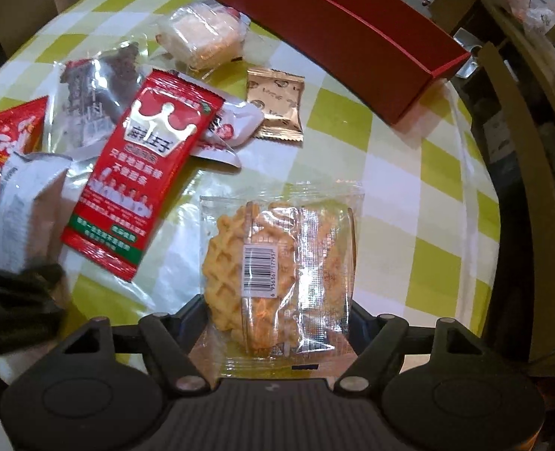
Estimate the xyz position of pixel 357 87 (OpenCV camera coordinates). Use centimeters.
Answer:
(7.5, -12.9, 23.1)

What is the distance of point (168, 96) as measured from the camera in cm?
16.3

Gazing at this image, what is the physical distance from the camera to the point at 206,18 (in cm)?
17.8

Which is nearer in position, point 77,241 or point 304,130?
point 77,241

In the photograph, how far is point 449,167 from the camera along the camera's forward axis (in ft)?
0.783

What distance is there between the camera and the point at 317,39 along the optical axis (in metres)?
0.223

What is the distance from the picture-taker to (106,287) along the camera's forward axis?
0.487 ft

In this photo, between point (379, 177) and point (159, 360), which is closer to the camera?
point (159, 360)

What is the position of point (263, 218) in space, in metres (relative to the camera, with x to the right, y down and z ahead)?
(-0.007, -0.004, 0.135)

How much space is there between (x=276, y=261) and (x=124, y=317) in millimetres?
103

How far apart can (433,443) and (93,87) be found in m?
0.250

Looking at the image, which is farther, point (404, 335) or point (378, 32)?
point (378, 32)

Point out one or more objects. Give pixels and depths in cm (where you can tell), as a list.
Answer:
- counter (400, 156): 22.6 cm
- clear-wrapped waffle (273, 272)
- wrapped pale cake (204, 38): 17.5 cm
- red box (344, 32): 19.7 cm
- small brown sachet (277, 105): 20.5 cm

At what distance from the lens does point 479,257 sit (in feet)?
0.769

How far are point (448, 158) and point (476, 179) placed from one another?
0.245 ft

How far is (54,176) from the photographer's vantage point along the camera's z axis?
12.2 cm

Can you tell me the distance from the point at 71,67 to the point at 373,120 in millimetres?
267

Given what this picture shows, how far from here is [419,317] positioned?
18.0 cm
